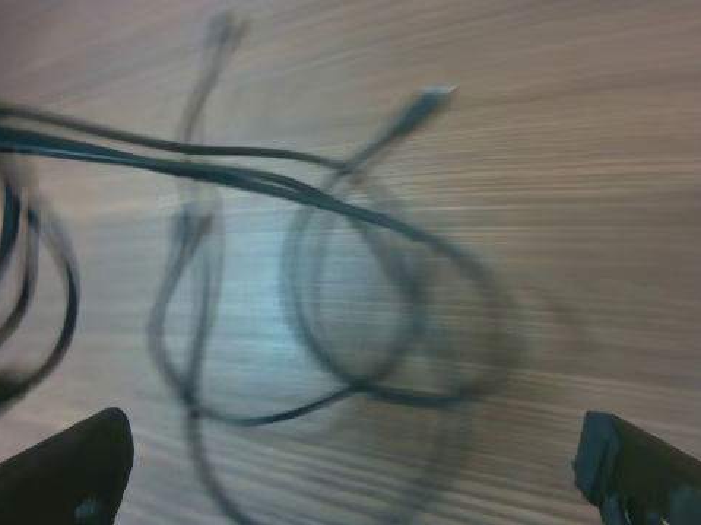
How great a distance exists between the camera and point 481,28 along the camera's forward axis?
10.31 inches

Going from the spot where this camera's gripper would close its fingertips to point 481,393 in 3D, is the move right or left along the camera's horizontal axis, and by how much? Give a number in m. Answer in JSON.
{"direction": "right", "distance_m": 0.053}

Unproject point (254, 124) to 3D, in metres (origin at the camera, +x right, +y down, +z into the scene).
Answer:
(-0.064, -0.092, 0.317)

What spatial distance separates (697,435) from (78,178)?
43.3 centimetres

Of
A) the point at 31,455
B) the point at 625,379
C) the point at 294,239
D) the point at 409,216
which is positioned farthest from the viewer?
the point at 294,239

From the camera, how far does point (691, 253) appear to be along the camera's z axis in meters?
0.180

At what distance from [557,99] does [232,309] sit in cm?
20.3

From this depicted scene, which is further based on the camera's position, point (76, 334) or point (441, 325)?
point (76, 334)

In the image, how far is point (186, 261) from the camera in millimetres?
301

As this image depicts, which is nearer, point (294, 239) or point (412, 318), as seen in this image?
point (412, 318)

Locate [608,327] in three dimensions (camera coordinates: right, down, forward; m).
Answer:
(0.102, 0.026, 0.184)

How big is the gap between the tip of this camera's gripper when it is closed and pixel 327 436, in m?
0.135

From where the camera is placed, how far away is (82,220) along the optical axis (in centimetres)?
36.6

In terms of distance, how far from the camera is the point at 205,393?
0.854 feet

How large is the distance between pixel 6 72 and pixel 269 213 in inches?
17.77

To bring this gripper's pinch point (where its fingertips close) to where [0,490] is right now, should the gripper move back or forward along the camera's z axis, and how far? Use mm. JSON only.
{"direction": "back", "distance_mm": 33}

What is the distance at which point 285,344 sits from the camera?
24.7 centimetres

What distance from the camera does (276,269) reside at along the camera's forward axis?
26.7 centimetres

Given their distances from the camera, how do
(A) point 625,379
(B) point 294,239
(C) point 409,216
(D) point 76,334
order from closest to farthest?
(A) point 625,379
(C) point 409,216
(B) point 294,239
(D) point 76,334

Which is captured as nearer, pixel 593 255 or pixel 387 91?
pixel 593 255

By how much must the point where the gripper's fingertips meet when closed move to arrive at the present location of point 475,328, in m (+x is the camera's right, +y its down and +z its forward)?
(0.053, -0.005, 0.112)

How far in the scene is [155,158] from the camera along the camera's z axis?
1.158ft

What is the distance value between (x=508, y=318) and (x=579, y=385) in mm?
38

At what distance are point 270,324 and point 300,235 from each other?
52 mm

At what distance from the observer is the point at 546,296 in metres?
0.199

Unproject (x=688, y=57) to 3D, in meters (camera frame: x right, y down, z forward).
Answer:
(0.151, -0.092, 0.205)

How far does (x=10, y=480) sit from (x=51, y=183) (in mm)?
411
